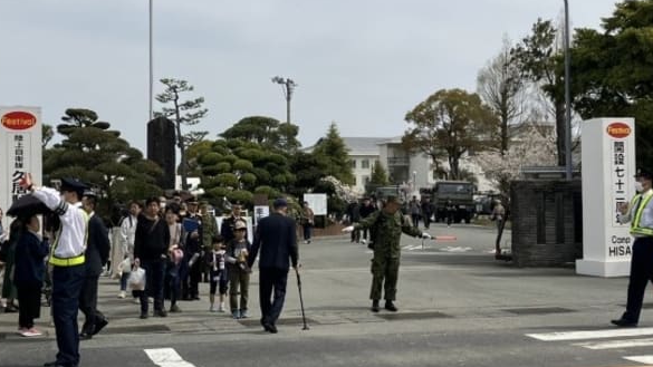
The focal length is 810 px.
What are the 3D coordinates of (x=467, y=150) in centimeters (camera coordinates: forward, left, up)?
(7336, -1273, 303)

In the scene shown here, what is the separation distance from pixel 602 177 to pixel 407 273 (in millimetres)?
4832

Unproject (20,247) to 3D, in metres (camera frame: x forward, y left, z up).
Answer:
(9.85, 3.75, -0.78)

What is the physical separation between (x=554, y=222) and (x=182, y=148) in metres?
37.6

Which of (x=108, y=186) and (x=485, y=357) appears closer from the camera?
(x=485, y=357)

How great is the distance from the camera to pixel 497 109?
60354mm

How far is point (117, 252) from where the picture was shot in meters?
16.5

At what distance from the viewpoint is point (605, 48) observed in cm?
2354

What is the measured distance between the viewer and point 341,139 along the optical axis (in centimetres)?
5725

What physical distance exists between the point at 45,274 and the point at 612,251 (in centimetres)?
1237

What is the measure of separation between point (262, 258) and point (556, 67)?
17.7 m

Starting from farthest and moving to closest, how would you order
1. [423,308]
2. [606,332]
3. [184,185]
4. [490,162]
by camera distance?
[490,162]
[184,185]
[423,308]
[606,332]

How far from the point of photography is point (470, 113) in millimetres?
72148

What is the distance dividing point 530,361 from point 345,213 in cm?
4025

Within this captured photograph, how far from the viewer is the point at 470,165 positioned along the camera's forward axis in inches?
3009

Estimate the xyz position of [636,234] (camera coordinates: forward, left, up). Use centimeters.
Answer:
(1063, -406, -67)

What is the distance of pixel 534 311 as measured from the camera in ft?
40.8

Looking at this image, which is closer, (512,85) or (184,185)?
(184,185)

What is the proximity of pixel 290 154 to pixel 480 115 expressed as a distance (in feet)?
90.6

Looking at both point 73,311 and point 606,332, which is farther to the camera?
point 606,332

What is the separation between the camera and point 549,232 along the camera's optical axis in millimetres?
20524

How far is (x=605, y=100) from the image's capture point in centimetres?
2389

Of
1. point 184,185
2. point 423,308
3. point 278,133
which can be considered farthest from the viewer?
point 278,133
